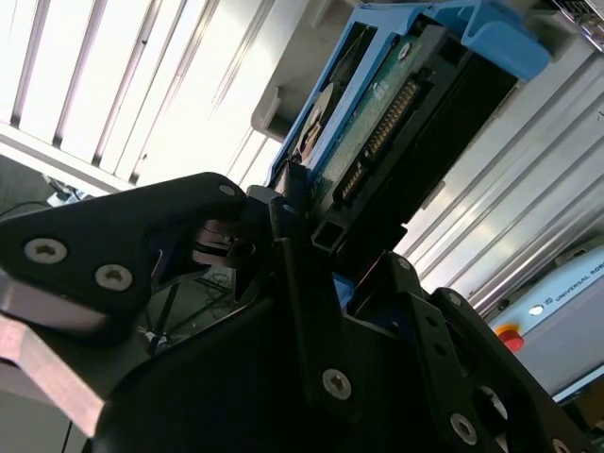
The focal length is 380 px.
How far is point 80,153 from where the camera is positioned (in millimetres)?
384

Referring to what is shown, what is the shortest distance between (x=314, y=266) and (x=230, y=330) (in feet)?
0.09

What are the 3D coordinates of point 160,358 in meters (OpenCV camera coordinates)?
(-0.024, 0.023, 0.063)

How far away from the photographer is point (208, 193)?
0.10 metres

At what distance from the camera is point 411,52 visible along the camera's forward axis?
10.8 centimetres

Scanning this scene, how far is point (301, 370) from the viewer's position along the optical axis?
2.53 inches

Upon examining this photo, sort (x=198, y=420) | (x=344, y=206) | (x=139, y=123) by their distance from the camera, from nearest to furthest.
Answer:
1. (x=198, y=420)
2. (x=344, y=206)
3. (x=139, y=123)

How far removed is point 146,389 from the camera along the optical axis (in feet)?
0.19

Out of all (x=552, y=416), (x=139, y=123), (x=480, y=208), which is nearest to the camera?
(x=552, y=416)

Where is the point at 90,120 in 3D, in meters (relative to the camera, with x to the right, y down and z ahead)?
(-0.208, -0.103, 0.367)

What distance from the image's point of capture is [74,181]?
1.308 feet

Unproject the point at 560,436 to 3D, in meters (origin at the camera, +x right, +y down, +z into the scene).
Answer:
(0.057, 0.047, 0.082)

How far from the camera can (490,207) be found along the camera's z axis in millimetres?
430

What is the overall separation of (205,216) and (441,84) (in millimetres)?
70

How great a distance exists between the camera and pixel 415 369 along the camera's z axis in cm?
8.1

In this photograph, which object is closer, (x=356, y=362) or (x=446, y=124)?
(x=356, y=362)

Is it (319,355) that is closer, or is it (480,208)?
(319,355)

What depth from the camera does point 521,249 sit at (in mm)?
463

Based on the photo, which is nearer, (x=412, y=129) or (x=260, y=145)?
(x=412, y=129)

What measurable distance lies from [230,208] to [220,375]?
5.1cm

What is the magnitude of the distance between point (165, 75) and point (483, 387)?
35.6cm

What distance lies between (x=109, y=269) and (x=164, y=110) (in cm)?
33.5

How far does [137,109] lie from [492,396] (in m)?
0.37
